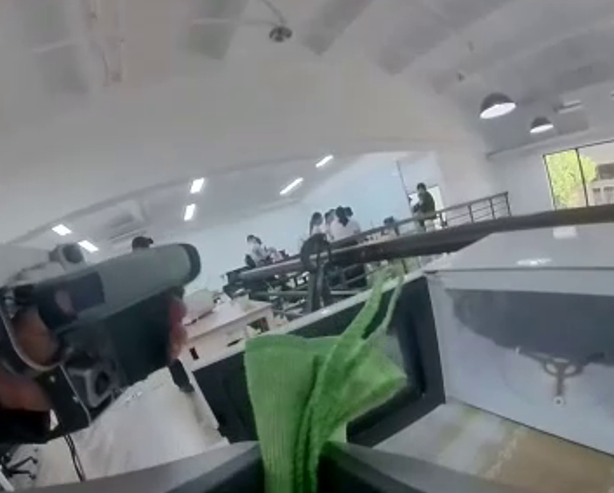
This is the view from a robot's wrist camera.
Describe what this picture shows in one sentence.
A gripper holds a green cloth in a bright, white-walled room with railings, hanging lamps and several people in the background.

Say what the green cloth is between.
The green cloth is between the gripper's dark jaws.

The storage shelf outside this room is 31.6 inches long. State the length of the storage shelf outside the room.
The storage shelf is 31.6 inches long.

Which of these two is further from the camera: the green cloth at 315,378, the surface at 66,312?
surface at 66,312

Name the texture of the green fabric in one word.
Ribbed

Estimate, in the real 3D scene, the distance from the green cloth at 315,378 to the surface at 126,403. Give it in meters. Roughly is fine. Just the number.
3.71

